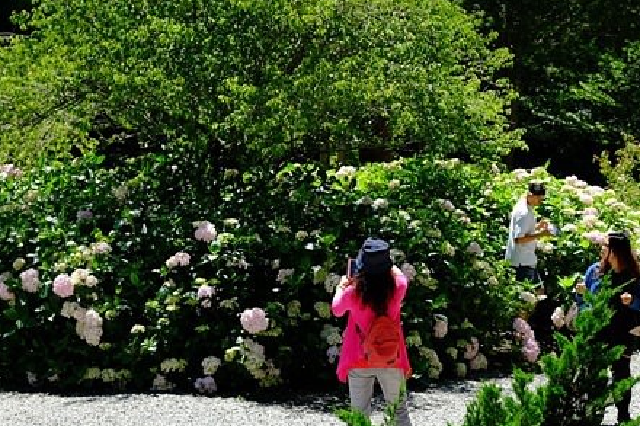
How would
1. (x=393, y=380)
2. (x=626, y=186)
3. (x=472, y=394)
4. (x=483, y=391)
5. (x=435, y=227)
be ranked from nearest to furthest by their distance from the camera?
1. (x=483, y=391)
2. (x=393, y=380)
3. (x=472, y=394)
4. (x=435, y=227)
5. (x=626, y=186)

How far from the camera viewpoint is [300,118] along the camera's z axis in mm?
10236

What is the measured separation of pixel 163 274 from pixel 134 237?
0.65 meters

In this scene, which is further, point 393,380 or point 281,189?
point 281,189

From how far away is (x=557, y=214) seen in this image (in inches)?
505

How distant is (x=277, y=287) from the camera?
1004 cm

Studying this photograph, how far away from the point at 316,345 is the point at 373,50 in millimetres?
2724

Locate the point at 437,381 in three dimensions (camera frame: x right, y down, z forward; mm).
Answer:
(942, 1360, 9868)

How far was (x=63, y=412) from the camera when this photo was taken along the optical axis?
8.63 meters

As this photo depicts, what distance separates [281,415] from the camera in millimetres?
8588

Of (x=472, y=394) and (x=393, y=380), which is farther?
(x=472, y=394)

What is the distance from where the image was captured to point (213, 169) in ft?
37.9

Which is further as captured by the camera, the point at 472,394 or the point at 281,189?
the point at 281,189

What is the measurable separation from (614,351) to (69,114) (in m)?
8.22

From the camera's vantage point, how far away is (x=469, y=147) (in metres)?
11.6

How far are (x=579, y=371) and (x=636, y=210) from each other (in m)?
12.8

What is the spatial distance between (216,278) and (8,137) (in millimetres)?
2573

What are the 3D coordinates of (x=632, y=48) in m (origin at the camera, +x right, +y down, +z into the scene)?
(7.58, -4.00, 29.99)

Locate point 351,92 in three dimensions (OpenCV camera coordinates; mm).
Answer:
(261, -1012, 10217)

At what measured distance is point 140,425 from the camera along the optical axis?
8143 millimetres

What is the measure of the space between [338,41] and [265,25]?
25.8 inches

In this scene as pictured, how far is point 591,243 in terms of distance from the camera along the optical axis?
1208 cm

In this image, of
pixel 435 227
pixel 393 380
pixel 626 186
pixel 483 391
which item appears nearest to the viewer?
pixel 483 391
